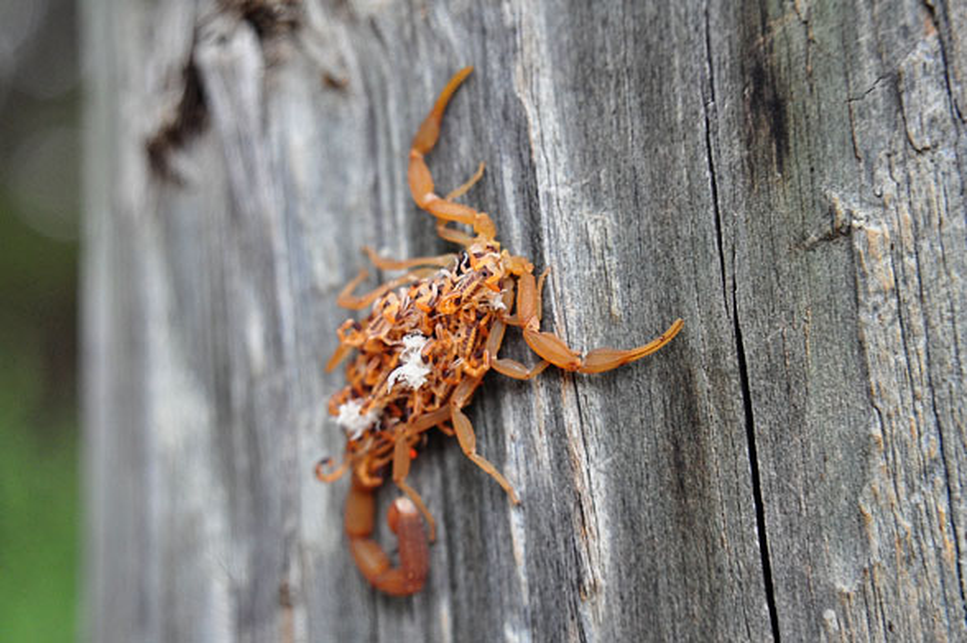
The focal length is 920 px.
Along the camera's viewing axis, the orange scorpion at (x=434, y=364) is 8.7 centimetres out.
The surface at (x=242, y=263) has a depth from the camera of 10.6 centimetres.
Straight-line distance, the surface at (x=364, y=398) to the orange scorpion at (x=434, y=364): 1.0 centimetres.
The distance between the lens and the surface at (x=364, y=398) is 9.2 centimetres.
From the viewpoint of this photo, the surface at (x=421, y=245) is 9.2 centimetres away.
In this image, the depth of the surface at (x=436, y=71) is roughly 9.0 centimetres.
